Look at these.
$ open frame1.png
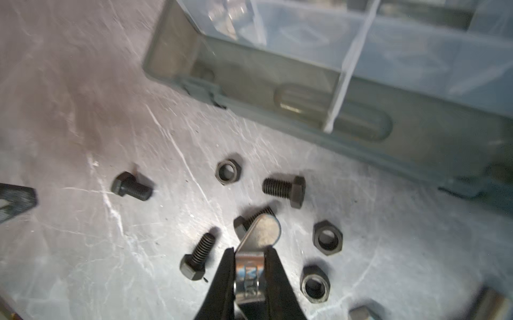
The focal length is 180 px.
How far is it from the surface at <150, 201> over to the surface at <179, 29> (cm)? 16.1
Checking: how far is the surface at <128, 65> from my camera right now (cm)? 21.0
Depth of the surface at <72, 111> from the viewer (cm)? 22.6
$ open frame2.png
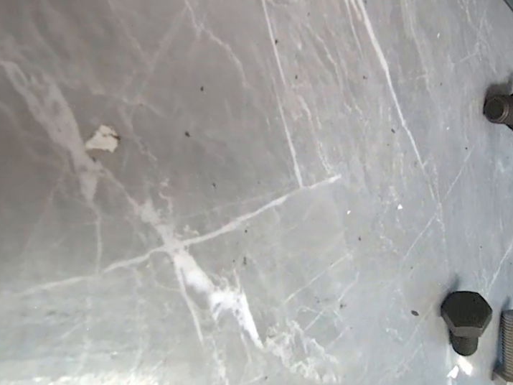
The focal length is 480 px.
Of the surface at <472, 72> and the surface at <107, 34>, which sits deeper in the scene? surface at <472, 72>
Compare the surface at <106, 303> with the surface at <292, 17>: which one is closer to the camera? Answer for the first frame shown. surface at <292, 17>
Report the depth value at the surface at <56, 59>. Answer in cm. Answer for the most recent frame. 10.6
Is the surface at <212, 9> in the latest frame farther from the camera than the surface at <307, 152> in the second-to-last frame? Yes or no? no
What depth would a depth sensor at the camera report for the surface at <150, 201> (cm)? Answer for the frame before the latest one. 19.1
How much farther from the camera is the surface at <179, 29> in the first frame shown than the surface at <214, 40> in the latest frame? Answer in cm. 3.1
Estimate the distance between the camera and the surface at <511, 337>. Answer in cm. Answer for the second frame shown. 31.0
